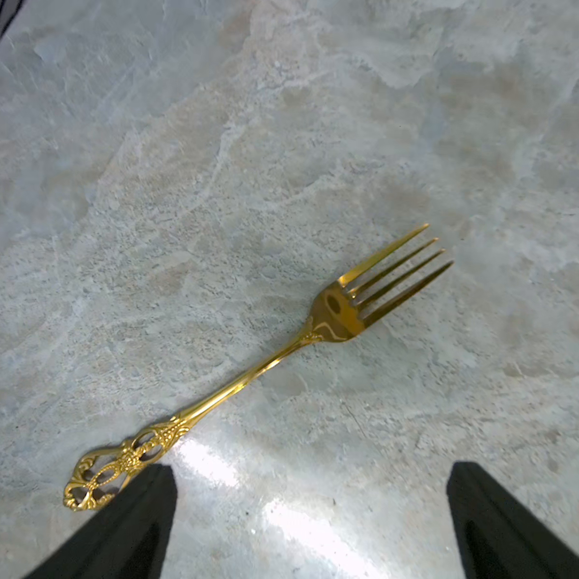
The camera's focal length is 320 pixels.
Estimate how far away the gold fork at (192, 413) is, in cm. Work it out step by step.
Actual size ≈ 17.3 cm
Endpoints: (64, 503), (368, 292)
Apparent size = √((368 − 64)² + (503 − 292)²) = 370 px
Depth = focal length × actual size ÷ apparent size = 320 × 17.3 ÷ 370 = 15.0 cm
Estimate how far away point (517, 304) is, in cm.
15.7
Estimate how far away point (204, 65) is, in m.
0.17
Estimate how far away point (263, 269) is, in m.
0.16
